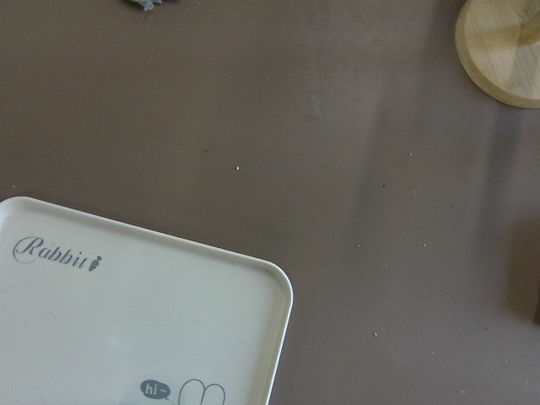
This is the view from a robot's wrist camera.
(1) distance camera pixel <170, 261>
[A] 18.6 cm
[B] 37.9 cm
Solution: [B]
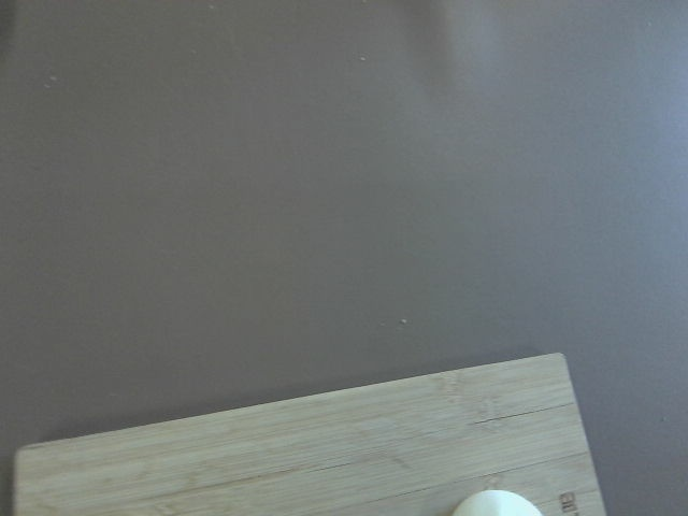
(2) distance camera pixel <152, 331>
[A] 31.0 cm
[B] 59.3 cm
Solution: [A]
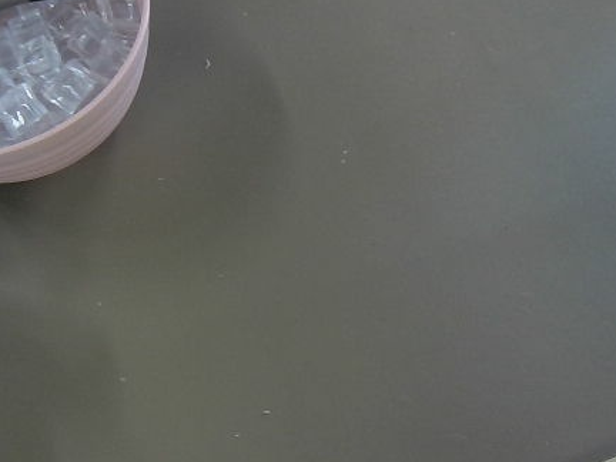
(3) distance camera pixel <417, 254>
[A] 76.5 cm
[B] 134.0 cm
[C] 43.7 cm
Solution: [C]
